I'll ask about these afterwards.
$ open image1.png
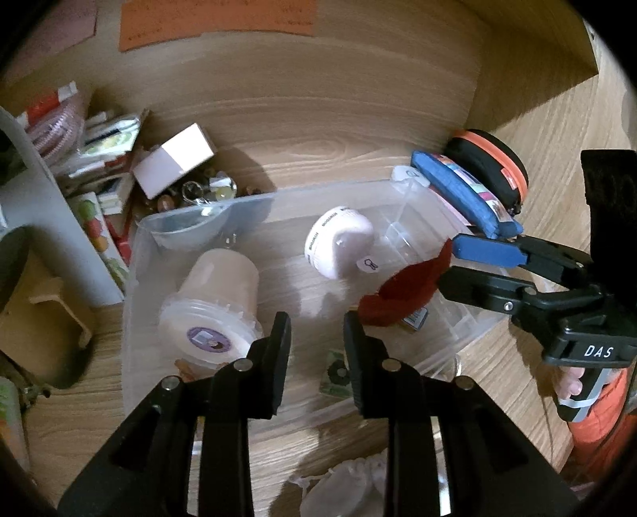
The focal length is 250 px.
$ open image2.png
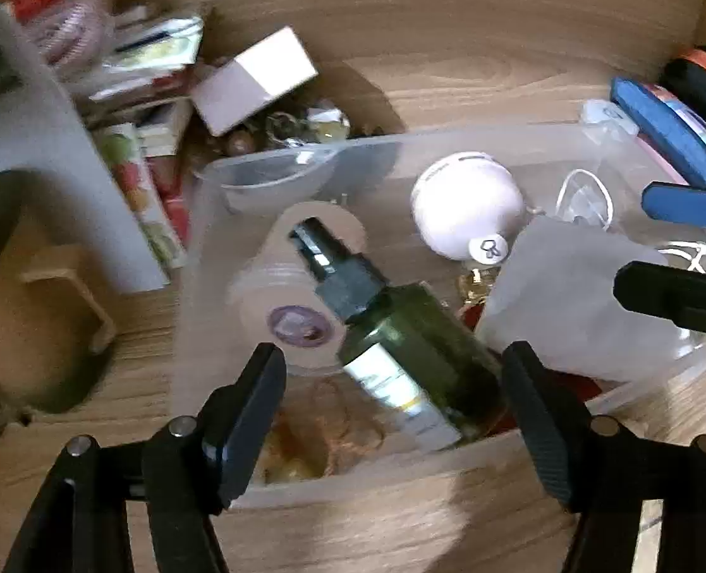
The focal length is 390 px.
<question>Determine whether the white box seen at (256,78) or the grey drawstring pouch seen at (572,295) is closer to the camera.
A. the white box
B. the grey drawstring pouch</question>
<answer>B. the grey drawstring pouch</answer>
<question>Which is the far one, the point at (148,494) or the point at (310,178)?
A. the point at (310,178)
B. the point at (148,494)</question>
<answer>A. the point at (310,178)</answer>
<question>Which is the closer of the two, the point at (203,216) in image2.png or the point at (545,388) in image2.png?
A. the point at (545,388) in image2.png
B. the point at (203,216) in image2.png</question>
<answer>A. the point at (545,388) in image2.png</answer>
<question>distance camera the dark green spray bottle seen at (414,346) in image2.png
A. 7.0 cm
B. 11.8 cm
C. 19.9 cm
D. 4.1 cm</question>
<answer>B. 11.8 cm</answer>
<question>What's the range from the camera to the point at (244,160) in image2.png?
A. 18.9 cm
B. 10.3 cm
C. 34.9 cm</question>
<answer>A. 18.9 cm</answer>
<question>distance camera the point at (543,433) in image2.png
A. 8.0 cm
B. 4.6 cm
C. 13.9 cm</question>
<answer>A. 8.0 cm</answer>
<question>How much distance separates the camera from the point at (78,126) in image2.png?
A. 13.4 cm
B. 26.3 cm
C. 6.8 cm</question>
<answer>A. 13.4 cm</answer>
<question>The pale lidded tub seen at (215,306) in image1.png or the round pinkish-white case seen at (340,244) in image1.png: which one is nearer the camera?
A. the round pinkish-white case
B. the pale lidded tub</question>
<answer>B. the pale lidded tub</answer>
